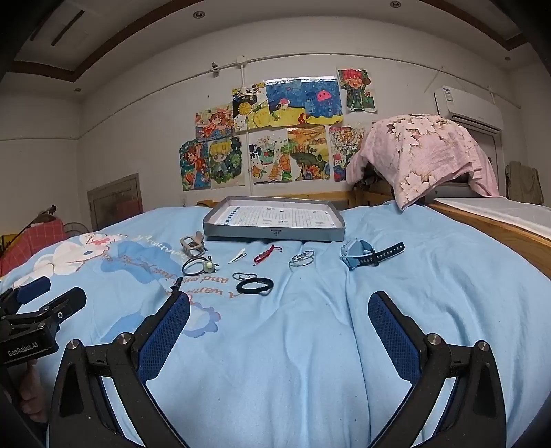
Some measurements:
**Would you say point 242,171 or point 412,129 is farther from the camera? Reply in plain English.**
Of point 242,171 and point 412,129, the more distant from the viewpoint is point 242,171.

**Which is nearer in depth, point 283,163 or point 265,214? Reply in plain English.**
Of point 283,163 and point 265,214, the shallower in depth is point 265,214.

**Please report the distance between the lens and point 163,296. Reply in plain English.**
The z-distance from the camera to point 163,296 is 28.6 cm.

